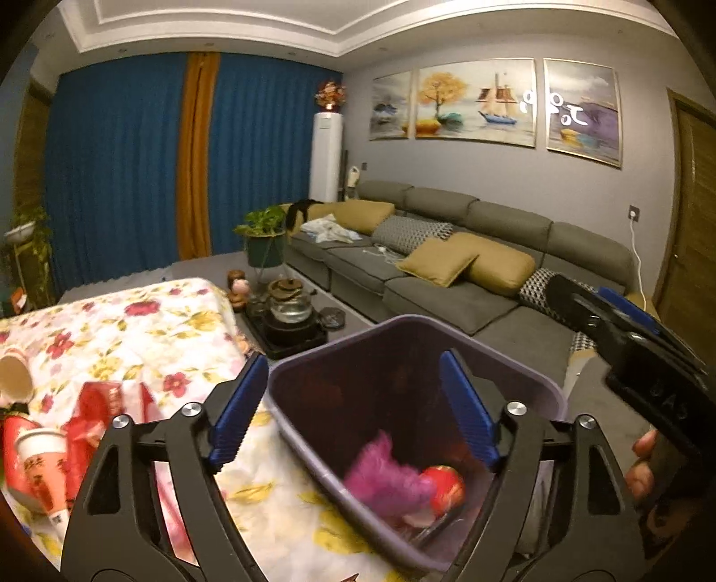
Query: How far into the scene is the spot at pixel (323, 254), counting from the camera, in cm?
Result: 204.1 centimetres.
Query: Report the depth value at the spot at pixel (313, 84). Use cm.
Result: 270.0 centimetres.
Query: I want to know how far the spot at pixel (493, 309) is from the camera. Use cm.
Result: 128.7 centimetres.
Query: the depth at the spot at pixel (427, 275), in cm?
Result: 157.4 centimetres.
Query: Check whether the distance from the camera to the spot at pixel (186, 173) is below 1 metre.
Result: No.
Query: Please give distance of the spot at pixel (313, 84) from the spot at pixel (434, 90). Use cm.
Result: 159.7 centimetres.
